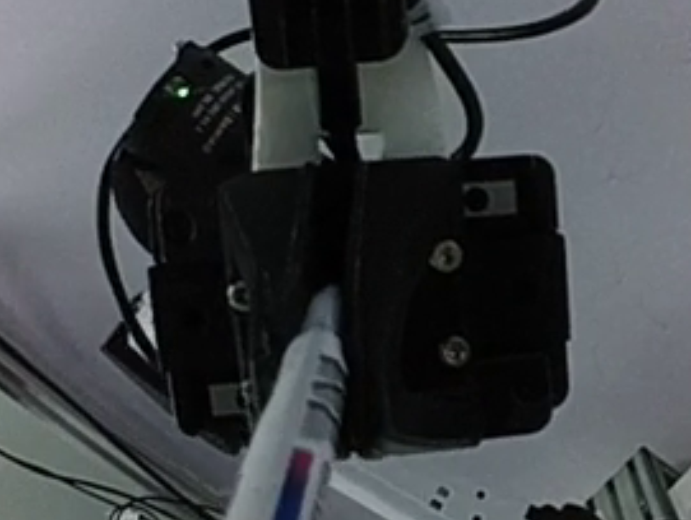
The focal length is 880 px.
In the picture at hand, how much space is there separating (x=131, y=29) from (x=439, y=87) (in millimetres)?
552

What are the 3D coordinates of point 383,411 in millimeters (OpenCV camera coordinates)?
(6, 24, 140)

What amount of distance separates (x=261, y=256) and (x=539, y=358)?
0.076m

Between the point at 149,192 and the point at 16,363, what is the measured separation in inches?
23.84

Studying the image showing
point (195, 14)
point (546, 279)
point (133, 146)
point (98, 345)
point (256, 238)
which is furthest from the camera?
point (98, 345)

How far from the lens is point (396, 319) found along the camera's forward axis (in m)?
0.153

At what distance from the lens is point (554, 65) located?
0.679 meters

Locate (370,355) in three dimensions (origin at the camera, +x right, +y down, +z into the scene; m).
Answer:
(0.004, 0.016, 0.144)

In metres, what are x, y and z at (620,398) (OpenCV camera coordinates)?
(0.246, 0.127, 0.757)

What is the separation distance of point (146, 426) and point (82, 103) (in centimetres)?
31.2

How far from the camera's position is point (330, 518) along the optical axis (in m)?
0.840

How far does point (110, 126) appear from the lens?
2.455 feet

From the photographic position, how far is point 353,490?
586 mm

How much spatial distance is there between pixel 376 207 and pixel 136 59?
60.0 cm

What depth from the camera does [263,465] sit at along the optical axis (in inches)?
3.80

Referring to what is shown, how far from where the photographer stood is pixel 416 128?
0.726ft

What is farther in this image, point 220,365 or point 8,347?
point 8,347

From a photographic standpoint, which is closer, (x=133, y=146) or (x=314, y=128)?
(x=314, y=128)

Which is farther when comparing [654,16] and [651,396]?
[651,396]

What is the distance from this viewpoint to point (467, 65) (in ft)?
2.260

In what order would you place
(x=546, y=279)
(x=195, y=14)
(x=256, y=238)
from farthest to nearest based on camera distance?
(x=195, y=14) > (x=546, y=279) > (x=256, y=238)

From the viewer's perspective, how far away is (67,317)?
0.811 m

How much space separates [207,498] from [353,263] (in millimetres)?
746
